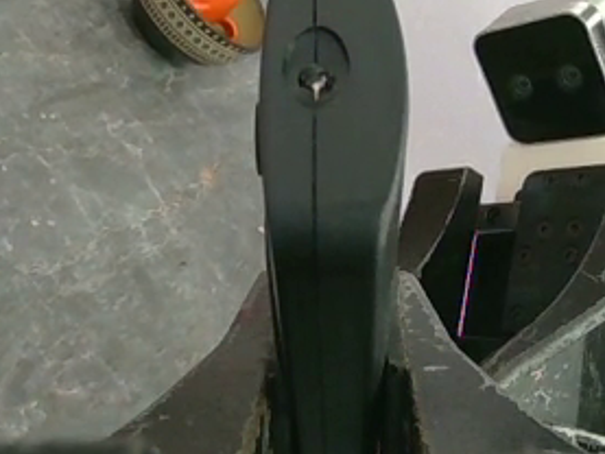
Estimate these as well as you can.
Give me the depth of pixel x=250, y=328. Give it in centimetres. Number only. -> 12.1
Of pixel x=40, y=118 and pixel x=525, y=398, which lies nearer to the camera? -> pixel x=525, y=398
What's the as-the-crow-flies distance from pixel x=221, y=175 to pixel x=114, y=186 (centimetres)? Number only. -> 11.4
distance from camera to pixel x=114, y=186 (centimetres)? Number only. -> 51.9
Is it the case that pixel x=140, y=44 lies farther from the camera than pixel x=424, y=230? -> yes
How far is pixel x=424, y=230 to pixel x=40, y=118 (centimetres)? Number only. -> 31.2
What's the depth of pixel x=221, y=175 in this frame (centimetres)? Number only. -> 61.8
